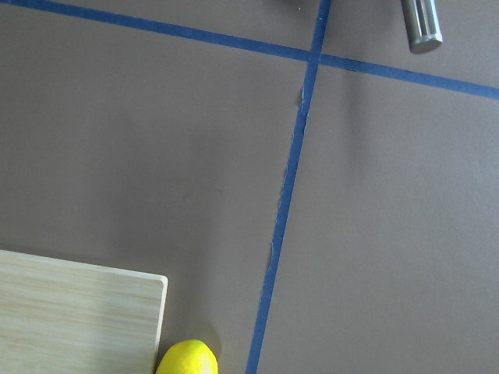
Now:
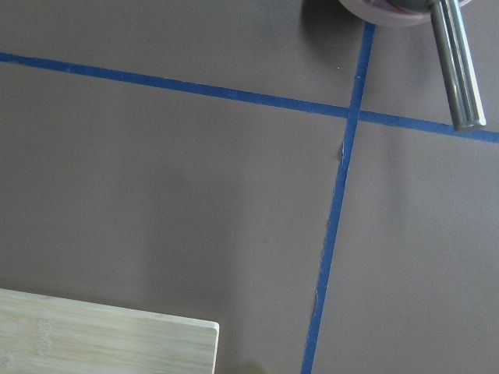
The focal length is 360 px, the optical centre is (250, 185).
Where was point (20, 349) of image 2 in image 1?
out of view
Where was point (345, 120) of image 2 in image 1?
[306, 63]
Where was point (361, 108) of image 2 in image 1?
[322, 52]
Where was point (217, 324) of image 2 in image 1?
[164, 277]
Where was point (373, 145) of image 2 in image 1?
[334, 90]
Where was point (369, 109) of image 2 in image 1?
[330, 53]
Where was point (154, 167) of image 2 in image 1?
[101, 108]
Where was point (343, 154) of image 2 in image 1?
[303, 99]
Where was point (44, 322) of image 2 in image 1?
out of view
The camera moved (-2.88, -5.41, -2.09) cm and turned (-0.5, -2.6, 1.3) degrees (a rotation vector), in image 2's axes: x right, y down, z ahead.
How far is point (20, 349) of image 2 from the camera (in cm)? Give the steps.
Match in image 1: out of view, so can't triangulate
Depth ≈ 35.7 cm
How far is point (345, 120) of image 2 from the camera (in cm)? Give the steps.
Match in image 1: (306, 63)
Lens distortion: small
With the camera's turn undone = (306, 63) rotated by (0.5, 2.6, -1.3) degrees = (320, 57)
Disparity in y = 57 − 120 = -63 px
Pixels from centre = 57 − 185 = -128 px
Depth = (focal length × move down − pixels from centre × move ahead) / disparity = (360 × (-5.41) − (-128) × (-2.09)) / (-63) = (-1947.6 − 267.52) / (-63) = -2215.12 / (-63) = 35.2 cm
